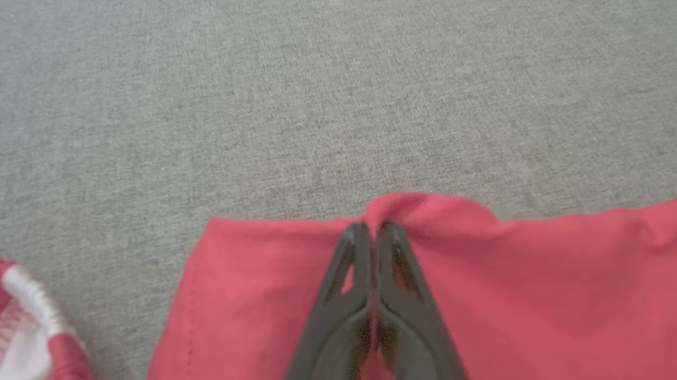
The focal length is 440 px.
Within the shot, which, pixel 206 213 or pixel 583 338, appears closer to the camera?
pixel 583 338

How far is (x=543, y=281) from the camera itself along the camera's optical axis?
0.422ft

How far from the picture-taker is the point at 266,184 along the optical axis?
0.501ft

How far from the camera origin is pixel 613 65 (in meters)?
0.181

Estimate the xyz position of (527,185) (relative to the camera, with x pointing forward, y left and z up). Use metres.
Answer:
(0.149, -0.066, 0.002)

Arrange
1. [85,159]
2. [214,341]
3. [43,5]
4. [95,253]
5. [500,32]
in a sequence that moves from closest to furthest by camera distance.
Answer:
[214,341]
[95,253]
[85,159]
[500,32]
[43,5]

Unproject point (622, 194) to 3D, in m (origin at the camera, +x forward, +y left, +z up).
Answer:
(0.148, -0.101, -0.001)

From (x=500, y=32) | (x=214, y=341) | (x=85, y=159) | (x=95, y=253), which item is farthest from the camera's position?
(x=500, y=32)

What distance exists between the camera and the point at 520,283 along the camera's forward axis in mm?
128

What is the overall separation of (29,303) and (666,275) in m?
0.181

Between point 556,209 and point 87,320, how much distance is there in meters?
0.150

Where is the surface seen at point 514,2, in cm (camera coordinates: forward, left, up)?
(20.7, -8.5, 9.1)

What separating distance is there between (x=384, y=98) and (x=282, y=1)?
80 millimetres

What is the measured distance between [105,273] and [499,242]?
12.0 centimetres

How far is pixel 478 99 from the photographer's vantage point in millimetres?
172

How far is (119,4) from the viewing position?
215mm

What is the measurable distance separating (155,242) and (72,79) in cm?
9.0

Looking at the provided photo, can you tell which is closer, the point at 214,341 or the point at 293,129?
the point at 214,341

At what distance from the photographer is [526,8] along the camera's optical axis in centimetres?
20.4

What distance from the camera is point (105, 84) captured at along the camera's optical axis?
0.602 ft

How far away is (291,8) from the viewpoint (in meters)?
0.209

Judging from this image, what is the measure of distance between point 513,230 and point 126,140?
0.138 m

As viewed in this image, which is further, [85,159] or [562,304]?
[85,159]
